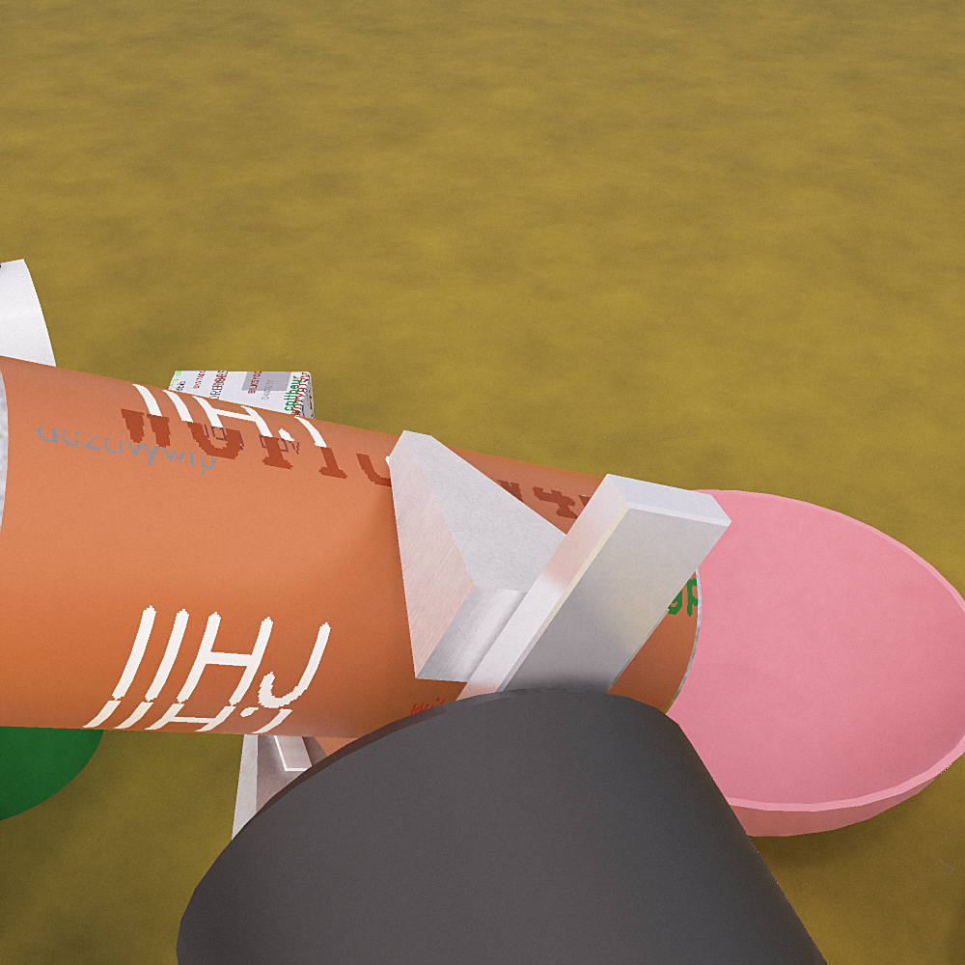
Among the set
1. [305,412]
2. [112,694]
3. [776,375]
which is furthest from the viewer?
[776,375]

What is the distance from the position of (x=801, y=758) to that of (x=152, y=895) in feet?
0.798

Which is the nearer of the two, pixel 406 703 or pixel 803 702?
pixel 406 703

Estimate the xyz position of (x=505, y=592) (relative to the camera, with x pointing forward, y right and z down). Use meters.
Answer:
(0.150, 0.003, 0.014)

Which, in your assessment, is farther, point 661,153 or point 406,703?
point 661,153

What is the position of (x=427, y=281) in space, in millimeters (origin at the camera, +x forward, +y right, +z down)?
(808, -37, -133)

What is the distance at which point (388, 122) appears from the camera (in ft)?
3.478

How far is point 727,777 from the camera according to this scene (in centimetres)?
45.9

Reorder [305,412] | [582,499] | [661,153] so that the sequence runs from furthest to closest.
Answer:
[661,153] > [305,412] > [582,499]

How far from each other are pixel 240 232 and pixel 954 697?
607 mm

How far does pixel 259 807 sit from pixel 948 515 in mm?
482

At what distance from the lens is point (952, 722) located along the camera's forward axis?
0.433 meters

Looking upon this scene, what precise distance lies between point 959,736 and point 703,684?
0.110m

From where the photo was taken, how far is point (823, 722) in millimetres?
482

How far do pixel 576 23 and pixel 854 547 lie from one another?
3.175 ft

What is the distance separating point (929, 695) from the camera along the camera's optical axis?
45.8cm

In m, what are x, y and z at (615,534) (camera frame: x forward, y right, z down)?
(0.141, 0.015, 0.006)

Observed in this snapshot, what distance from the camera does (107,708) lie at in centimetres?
17.2

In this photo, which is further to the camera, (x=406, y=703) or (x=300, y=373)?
(x=300, y=373)

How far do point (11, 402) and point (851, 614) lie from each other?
1.336 feet

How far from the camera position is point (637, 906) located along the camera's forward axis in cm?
12.7

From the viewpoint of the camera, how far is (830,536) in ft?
1.665

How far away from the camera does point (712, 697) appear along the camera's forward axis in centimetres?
49.3
